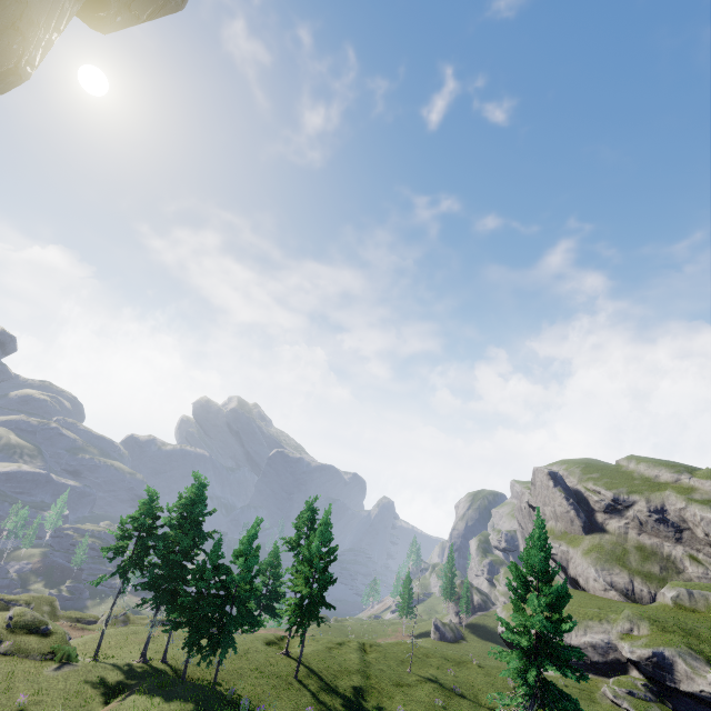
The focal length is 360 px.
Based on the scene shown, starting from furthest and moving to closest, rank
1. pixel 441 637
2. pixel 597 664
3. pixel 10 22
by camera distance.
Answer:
1. pixel 441 637
2. pixel 597 664
3. pixel 10 22

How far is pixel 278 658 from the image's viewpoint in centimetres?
3203

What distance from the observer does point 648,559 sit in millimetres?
55469

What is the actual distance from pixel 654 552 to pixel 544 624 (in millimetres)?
52808

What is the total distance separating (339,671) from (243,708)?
14.1 m

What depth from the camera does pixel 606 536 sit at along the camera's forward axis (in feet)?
201

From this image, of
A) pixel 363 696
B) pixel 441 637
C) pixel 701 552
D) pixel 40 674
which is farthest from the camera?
pixel 441 637

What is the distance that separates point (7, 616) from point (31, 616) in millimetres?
1764

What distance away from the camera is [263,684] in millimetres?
27734

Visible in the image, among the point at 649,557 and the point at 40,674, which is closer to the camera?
the point at 40,674

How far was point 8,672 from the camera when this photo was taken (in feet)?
72.2

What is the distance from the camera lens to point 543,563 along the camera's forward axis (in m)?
22.5

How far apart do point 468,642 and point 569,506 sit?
104 feet

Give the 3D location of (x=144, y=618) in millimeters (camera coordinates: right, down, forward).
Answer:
(-34328, 42843, 57969)

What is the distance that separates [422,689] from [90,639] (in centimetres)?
3047

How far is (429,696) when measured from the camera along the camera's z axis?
101 ft

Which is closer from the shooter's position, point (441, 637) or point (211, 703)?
point (211, 703)

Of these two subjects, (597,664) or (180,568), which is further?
(597,664)

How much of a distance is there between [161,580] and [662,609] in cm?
5772

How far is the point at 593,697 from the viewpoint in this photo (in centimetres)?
3612

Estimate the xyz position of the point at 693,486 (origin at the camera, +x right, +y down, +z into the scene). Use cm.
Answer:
(5754, 2220, 6047)

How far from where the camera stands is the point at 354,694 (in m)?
29.2

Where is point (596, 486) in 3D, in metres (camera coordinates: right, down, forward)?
(45.75, 24.83, 67.62)
